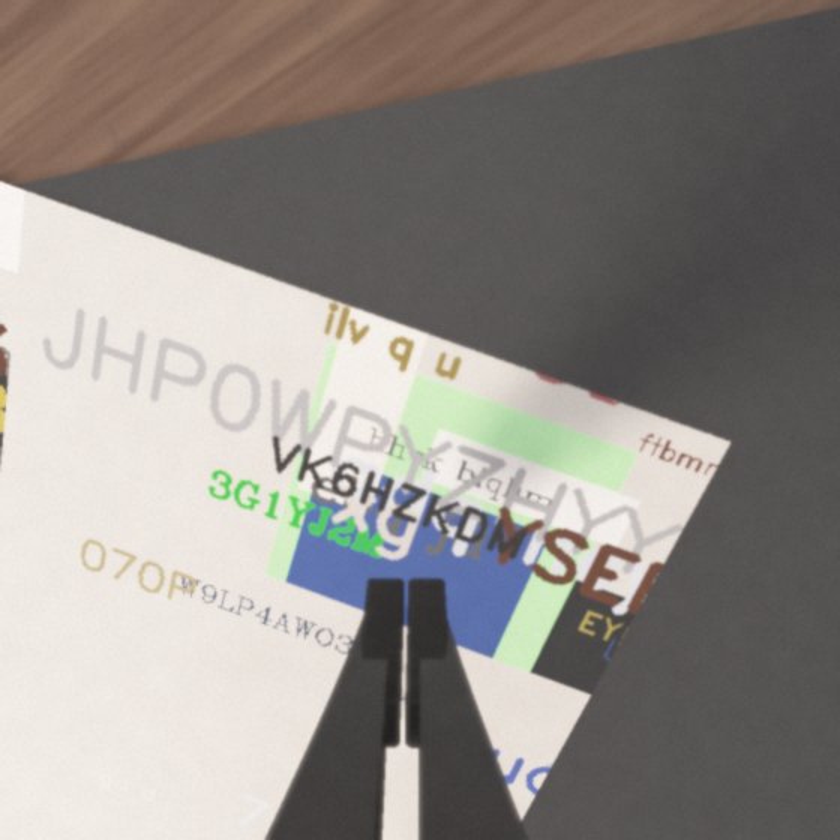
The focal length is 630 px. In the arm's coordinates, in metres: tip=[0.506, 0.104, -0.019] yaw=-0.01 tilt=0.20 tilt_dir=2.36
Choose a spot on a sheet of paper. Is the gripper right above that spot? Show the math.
Sheet of paper: pixel (264, 524)
Going straight down, the gripper lands at: (419, 550)
Gap right in the picture ≈ -0.032 m
Gap up in the picture ≈ 0.004 m
Picture right, in the arm's axes = (cos(yaw), sin(yaw)) = (cos(-0.01), sin(-0.01)) = (1.000, -0.010)
Picture up, in the arm's axes = (-sin(yaw), cos(yaw)) = (0.010, 1.000)
Move = gap right × picture right + gap up × picture up = -0.032 × (1.000, -0.010) + 0.004 × (0.010, 1.000) = (-0.032, 0.004) m
New position = tip + move = (0.506, 0.104) + (-0.032, 0.004) = (0.474, 0.108) m
Distance to move = √((-0.032)² + 0.004²) = 0.032 m
Lined up (within 0.02 m)? 0.032 ≥ 0.02, so no
